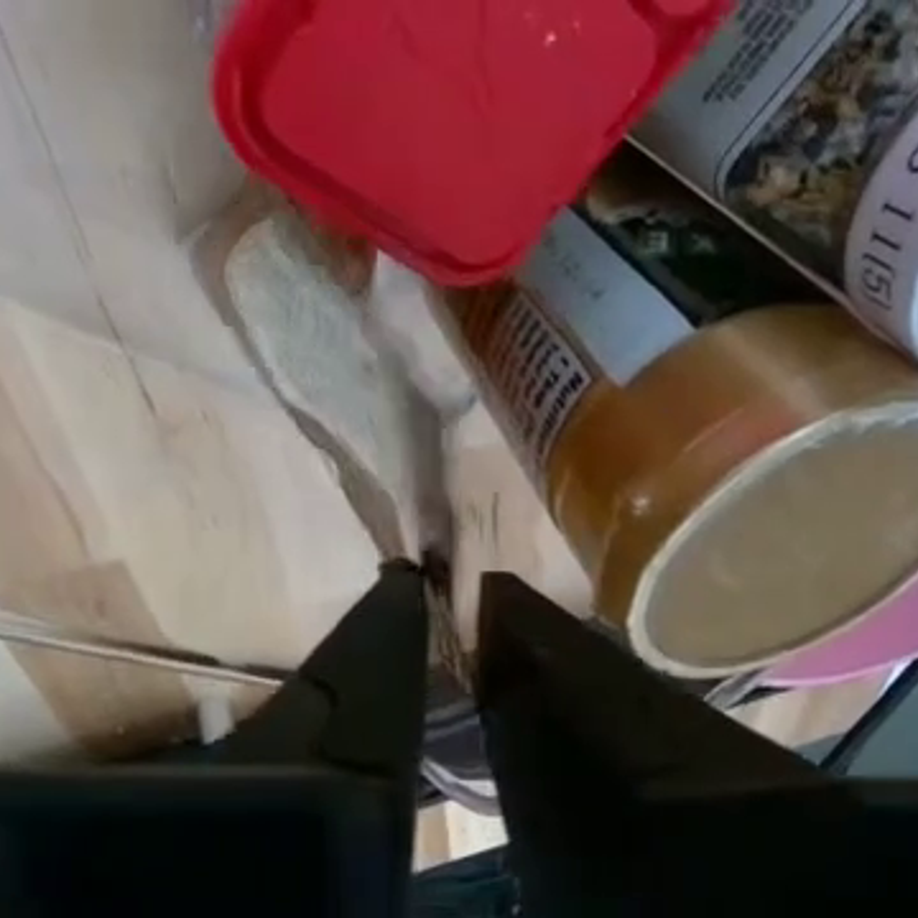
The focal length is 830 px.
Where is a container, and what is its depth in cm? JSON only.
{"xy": [761, 462], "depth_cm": 11.0}
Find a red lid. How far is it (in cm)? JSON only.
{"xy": [432, 113], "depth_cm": 9.4}
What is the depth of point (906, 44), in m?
0.10
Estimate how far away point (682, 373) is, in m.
0.12
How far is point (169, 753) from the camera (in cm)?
31.2
